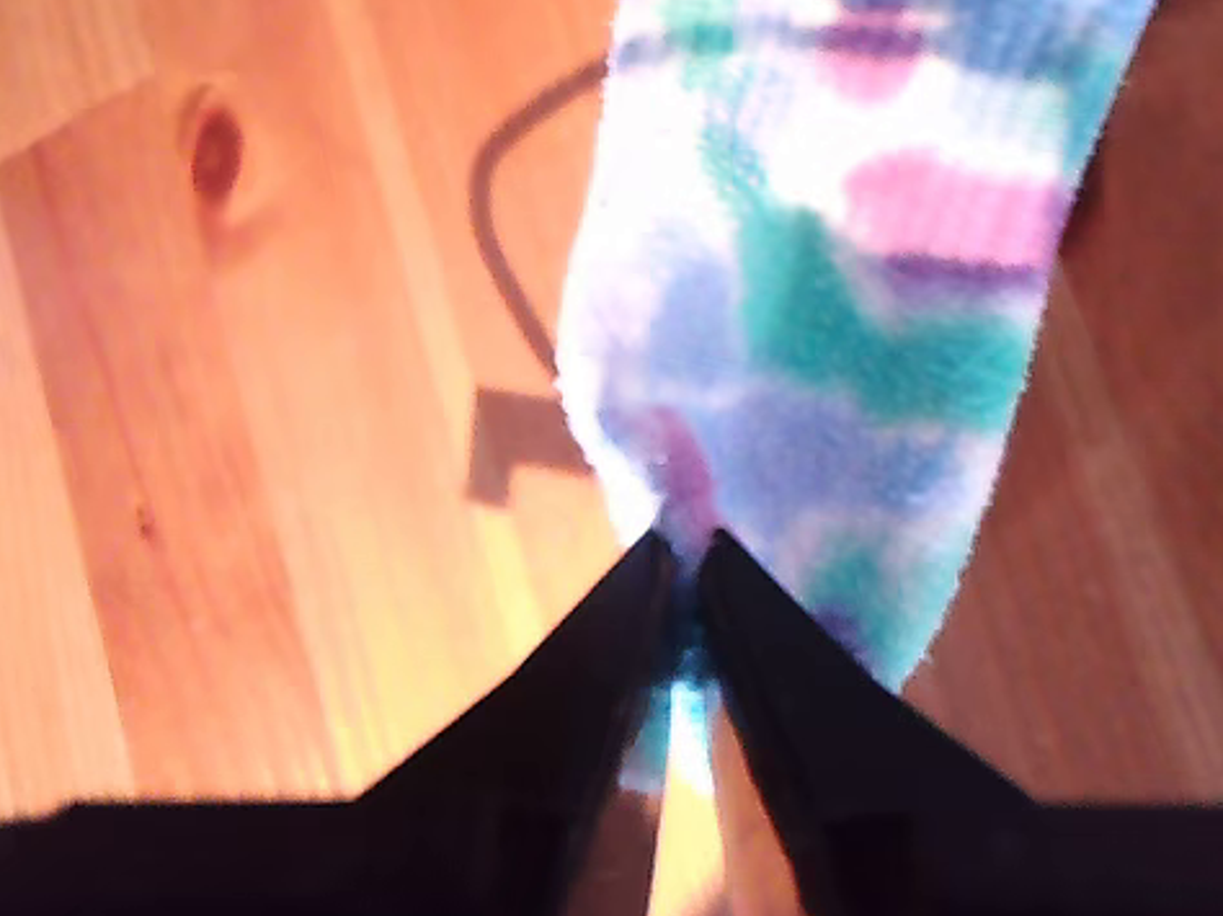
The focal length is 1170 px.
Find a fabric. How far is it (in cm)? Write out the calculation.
Pixel: (875, 32)
Edges: (615, 31), (1071, 189)
Apparent size = √((1071 − 615)² + (189 − 31)²) = 483 px
Real size ≈ 6.6 cm
Distance from the camera = focal length × real size ÷ apparent size = 1170 × 6.6 ÷ 483 = 16.0 cm
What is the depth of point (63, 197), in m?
0.231
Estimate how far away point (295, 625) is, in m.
0.208
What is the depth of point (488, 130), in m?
0.193
